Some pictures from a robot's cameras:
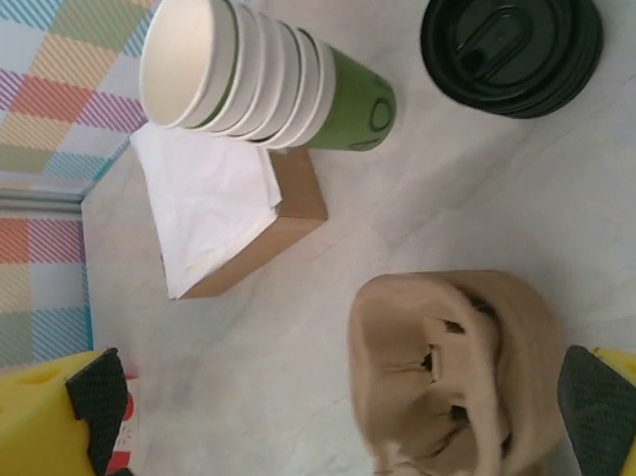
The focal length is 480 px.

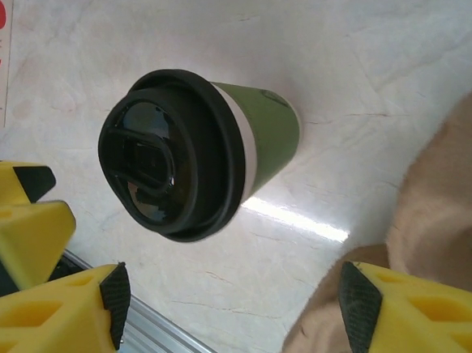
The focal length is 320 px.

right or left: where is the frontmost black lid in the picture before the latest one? Right.
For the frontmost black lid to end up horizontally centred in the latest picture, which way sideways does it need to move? Right.
